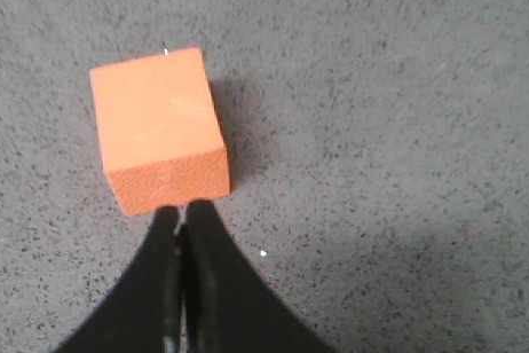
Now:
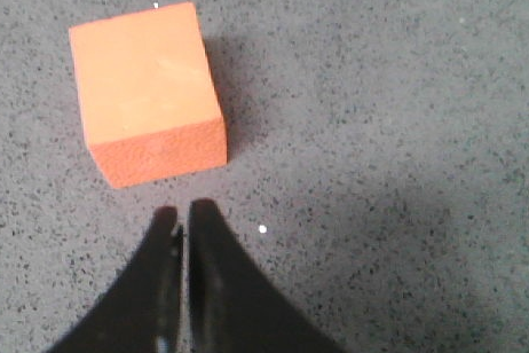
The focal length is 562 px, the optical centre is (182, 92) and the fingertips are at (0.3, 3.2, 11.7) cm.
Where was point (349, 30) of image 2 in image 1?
[340, 74]
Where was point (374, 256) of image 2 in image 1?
[366, 278]
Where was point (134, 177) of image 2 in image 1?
[146, 204]
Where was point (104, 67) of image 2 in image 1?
[121, 103]
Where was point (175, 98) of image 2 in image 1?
[183, 130]
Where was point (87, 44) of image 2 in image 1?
[106, 83]
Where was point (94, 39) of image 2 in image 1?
[112, 79]
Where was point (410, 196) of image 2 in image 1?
[398, 224]
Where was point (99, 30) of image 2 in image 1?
[116, 71]
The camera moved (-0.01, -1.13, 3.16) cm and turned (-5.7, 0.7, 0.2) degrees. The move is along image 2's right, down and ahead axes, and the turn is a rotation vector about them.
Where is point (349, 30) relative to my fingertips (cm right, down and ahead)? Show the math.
Match in image 1: (340, 74)
Lens distortion: small, but the parallax is too slight for a reliable depth
Depth: about 31.8 cm
Right of the camera = (x - centre x) * depth / focal length = (349 - 182) * 31.8 / 562 = 9.4 cm
Down from the camera = (y - centre y) * depth / focal length = (30 - 92) * 31.8 / 562 = -3.5 cm
Offset = (right, down, depth) - fingertips = (9.4, -3.5, 31.8) - (0.3, 3.2, 11.7) = (9.1, -6.7, 20.1) cm
Would closing now pinch that exact spot? no
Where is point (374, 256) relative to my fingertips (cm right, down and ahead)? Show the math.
Match in image 1: (366, 278)
Lens distortion: small
With the camera's turn undone = (366, 278) rotated by (5.7, -0.7, -0.2) degrees = (354, 217)
Shift in y = 217 - 256 = -39 px
Pixels from centre = 217 - 92 = 125 px
Depth = (focal length * move down - pixels from centre * move ahead) / shift = (562 * (-1.13) - 125 * 3.16) / (-39) = (-635.06 - 395) / (-39) = -1030.06 / (-39) = 26.4 cm
Right of the camera: about 8.9 cm
Down from the camera: about 7.6 cm
Offset = (right, down, depth) - fingertips = (8.9, 7.6, 26.4) - (0.3, 3.2, 11.7) = (8.6, 4.4, 14.7) cm
Would closing now pinch that exact spot? no
